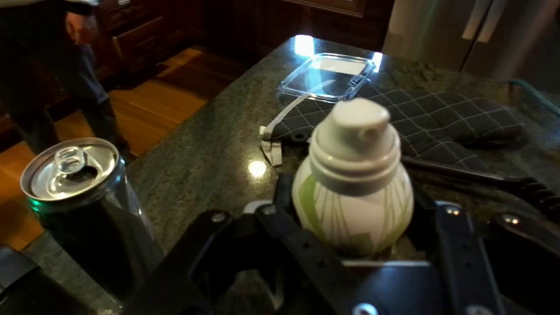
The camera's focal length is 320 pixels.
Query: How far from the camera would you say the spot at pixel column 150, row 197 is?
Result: about 38 centimeters
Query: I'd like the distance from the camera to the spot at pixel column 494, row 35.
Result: about 156 centimeters
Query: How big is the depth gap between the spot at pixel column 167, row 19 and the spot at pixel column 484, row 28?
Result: about 76 centimeters
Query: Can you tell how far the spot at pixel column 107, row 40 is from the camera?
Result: about 197 centimeters
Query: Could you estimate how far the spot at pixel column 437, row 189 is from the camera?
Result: about 40 centimeters
